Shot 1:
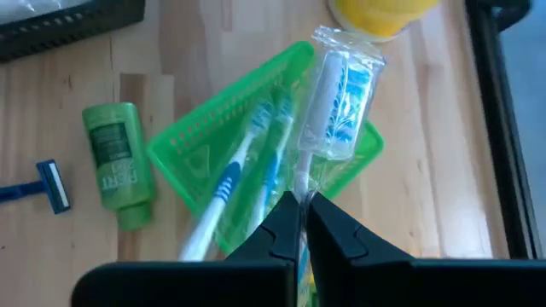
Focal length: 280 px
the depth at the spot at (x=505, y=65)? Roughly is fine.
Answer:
35 centimetres
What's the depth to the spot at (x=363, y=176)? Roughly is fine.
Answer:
28 centimetres
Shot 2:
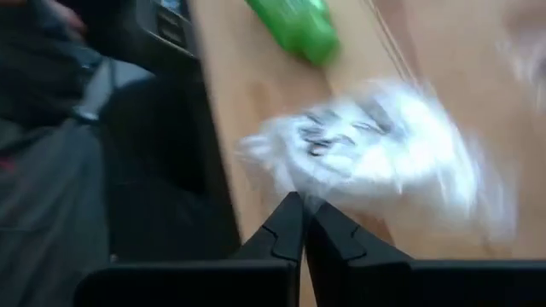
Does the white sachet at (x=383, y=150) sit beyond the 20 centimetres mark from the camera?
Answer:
no
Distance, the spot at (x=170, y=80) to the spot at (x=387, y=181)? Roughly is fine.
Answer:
20 centimetres
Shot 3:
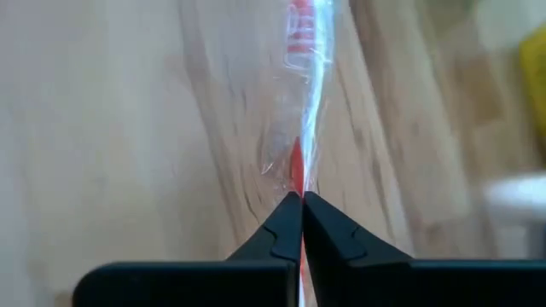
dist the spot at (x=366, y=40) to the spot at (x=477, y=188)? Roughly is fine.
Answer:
11 centimetres
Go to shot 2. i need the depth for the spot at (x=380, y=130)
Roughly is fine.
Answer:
13 centimetres
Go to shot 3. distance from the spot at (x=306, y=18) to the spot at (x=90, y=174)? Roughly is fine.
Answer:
13 centimetres
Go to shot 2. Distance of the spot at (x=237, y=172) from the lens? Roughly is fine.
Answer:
20 centimetres
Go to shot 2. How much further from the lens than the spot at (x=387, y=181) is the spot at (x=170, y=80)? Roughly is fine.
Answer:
12 centimetres
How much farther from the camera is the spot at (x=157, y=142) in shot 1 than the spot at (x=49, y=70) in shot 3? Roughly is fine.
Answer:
6 centimetres
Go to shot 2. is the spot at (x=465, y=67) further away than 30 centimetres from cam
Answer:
no
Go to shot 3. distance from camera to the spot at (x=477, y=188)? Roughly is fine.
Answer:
16 centimetres
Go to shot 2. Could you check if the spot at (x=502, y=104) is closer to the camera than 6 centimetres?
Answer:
no
